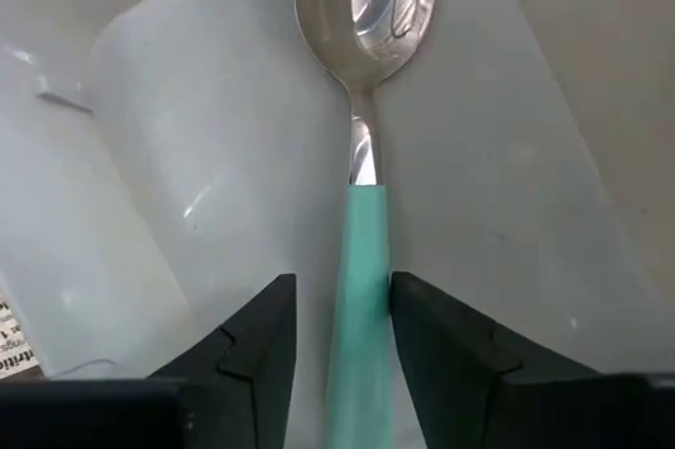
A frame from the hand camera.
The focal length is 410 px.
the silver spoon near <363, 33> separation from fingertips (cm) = 7
